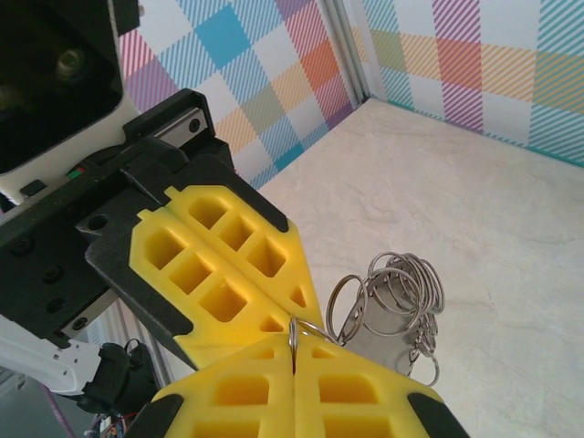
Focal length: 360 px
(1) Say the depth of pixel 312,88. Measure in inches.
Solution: 33.8 inches
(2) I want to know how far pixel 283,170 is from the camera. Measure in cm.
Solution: 84.3 centimeters
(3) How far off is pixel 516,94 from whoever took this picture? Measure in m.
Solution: 0.569 meters
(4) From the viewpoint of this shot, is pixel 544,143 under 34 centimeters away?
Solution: no
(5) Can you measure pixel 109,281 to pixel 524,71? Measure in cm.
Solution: 64.3 centimeters
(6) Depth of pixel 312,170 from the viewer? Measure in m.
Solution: 0.799 meters
